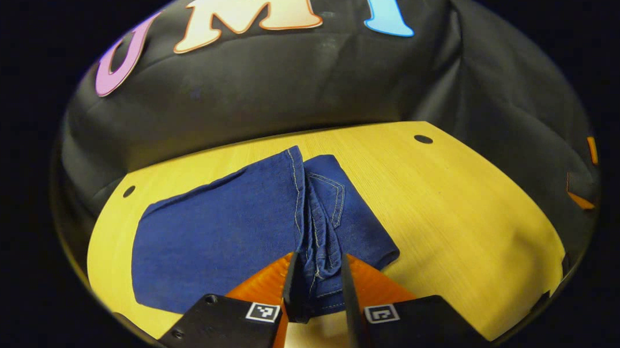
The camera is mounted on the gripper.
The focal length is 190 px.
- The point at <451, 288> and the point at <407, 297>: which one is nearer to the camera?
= point at <407, 297>
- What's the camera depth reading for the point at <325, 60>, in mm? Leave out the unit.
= 348
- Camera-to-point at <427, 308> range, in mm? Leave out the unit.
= 46
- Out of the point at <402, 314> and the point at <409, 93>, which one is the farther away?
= point at <409, 93>
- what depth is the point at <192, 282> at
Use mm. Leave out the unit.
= 141
